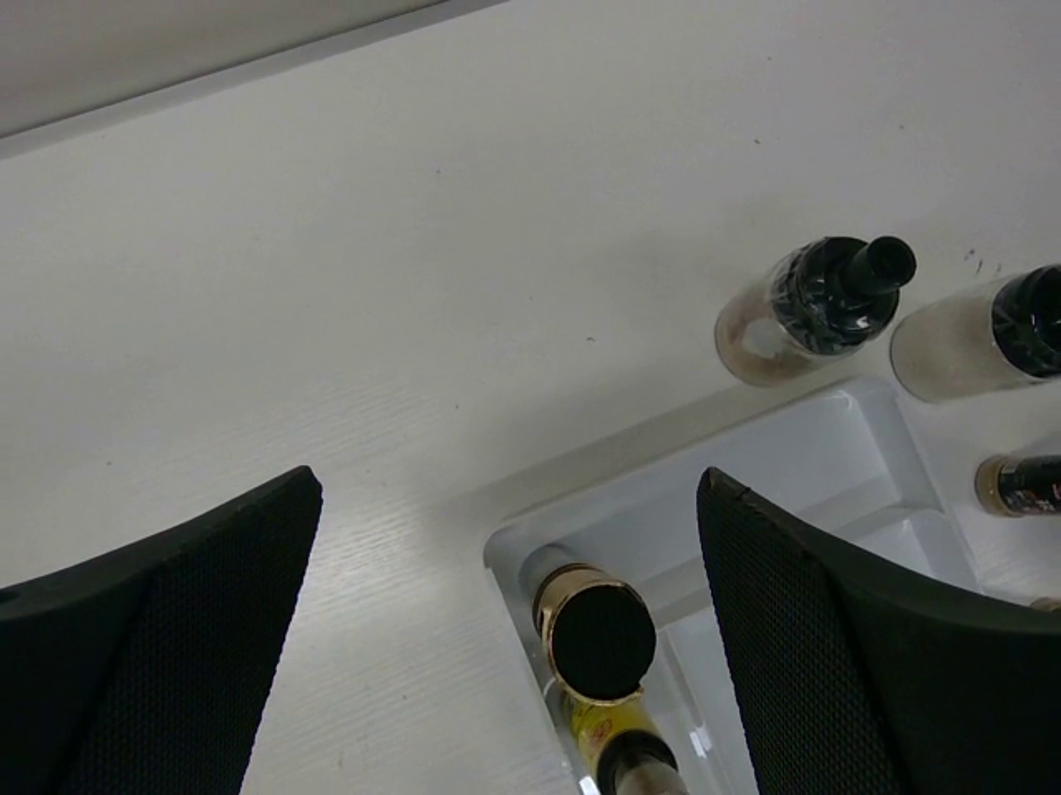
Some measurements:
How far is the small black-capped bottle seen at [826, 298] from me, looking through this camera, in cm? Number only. 32
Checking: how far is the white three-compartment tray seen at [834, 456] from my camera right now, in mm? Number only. 422
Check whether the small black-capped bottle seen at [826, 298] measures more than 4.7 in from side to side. No
